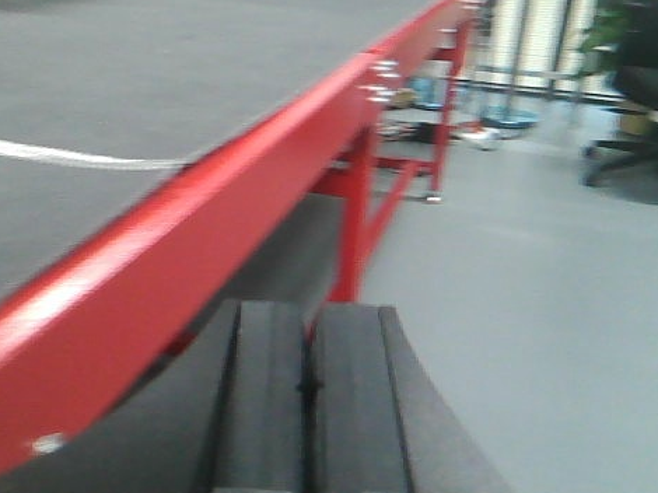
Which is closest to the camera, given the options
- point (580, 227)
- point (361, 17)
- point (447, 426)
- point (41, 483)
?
point (41, 483)

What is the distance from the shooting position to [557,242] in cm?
239.1

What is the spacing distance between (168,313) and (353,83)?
52.8 centimetres

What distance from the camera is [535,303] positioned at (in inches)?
79.02

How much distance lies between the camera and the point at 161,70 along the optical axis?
0.897m

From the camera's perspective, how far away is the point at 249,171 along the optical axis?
0.622 meters

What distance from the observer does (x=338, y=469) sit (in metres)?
0.082

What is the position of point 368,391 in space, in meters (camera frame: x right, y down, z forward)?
(0.005, 0.020, 0.096)

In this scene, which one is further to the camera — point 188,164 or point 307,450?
point 188,164

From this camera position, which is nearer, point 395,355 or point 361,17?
point 395,355

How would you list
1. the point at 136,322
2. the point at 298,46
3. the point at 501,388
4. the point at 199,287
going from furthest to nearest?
the point at 501,388, the point at 298,46, the point at 199,287, the point at 136,322

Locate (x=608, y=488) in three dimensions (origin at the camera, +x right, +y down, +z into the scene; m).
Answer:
(0.528, 0.456, 1.380)

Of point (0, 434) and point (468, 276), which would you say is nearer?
point (0, 434)

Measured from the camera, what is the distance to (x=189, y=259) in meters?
0.524

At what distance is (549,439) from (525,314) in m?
0.505

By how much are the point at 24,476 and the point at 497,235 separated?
2427mm

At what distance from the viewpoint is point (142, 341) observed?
46.9cm

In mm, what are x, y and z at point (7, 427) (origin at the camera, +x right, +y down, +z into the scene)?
(-161, 91, 347)

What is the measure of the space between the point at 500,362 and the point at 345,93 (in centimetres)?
104.3

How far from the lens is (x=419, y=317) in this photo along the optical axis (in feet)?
6.244

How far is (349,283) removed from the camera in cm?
116.3

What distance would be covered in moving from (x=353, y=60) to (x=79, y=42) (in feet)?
1.387

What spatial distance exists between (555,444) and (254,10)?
1106mm
